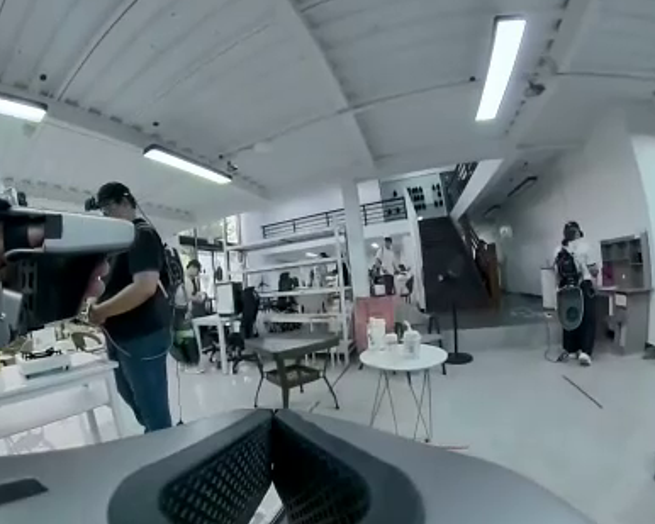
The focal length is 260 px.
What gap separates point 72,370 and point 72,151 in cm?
279.8

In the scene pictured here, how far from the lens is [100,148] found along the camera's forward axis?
86.42 inches

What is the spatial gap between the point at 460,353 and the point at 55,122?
16.017ft

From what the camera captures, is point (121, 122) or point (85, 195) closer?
point (121, 122)

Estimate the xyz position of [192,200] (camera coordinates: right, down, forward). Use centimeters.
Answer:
(-255.4, -124.0, 452.4)

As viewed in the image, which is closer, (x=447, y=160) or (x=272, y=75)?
(x=272, y=75)

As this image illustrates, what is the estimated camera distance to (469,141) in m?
3.442

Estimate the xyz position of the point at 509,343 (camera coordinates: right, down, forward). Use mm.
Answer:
(2500, 1022, 3166)

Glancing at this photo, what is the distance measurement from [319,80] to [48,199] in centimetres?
411.8

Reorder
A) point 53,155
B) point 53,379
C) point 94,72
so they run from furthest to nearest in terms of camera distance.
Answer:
point 53,155
point 94,72
point 53,379

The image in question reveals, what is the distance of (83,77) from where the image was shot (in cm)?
125.5

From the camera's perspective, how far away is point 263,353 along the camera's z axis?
185.8 centimetres

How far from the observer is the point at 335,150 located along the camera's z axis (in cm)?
352.2

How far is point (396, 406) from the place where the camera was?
6.711ft

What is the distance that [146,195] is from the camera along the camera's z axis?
3.824 m

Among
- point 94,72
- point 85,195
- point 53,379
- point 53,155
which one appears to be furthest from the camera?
point 85,195

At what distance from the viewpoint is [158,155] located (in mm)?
2128

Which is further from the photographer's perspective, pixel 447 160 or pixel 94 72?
pixel 447 160

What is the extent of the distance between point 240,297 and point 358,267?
1.761 meters

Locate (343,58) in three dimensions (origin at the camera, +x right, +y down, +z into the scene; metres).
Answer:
(0.197, -1.669, 1.894)

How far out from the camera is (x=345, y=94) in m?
2.356

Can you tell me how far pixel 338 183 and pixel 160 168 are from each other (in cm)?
268.3

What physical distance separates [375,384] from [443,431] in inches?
40.80
